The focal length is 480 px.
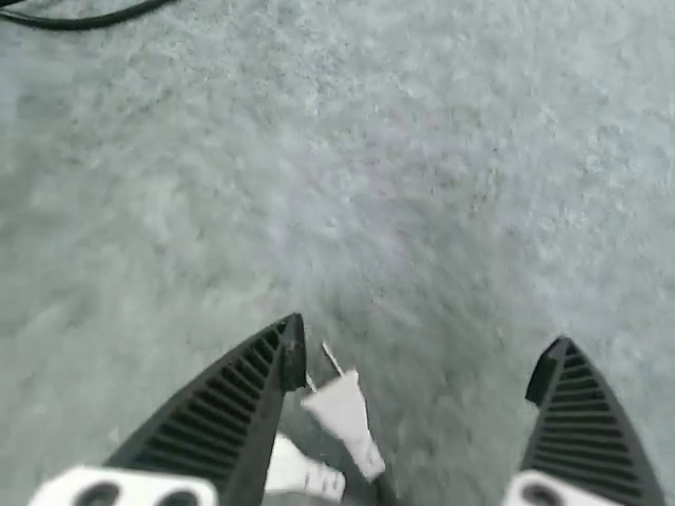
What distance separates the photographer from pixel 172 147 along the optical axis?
0.655ft

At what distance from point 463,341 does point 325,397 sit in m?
0.070

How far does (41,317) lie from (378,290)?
5.09 inches

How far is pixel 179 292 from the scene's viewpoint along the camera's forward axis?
0.611 feet

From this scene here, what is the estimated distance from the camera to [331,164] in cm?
21.7

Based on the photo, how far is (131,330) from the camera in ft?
0.586

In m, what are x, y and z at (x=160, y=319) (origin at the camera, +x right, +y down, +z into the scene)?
(-0.065, 0.027, 0.182)

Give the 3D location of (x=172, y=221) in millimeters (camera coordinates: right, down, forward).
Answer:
(-64, -11, 192)

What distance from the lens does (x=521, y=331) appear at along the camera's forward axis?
0.221 metres

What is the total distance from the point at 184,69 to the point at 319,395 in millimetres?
150

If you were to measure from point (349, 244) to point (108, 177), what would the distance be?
102 mm

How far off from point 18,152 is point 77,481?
15.6cm

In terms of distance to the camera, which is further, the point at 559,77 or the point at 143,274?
the point at 559,77

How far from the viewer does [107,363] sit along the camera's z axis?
0.571 ft

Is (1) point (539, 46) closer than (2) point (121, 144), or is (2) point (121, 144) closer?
(2) point (121, 144)

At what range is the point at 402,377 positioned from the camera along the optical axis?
20.2 centimetres

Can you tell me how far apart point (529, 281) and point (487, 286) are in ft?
0.075

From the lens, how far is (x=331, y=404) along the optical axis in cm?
18.2

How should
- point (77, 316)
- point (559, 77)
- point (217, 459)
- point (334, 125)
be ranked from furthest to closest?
point (559, 77), point (334, 125), point (77, 316), point (217, 459)

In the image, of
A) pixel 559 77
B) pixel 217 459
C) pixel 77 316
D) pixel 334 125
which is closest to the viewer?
pixel 217 459

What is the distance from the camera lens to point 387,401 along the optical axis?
0.648 ft

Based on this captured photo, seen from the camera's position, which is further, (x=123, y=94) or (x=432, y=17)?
(x=432, y=17)

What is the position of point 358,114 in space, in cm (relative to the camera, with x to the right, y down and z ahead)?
(1.2, -6.4, 22.7)
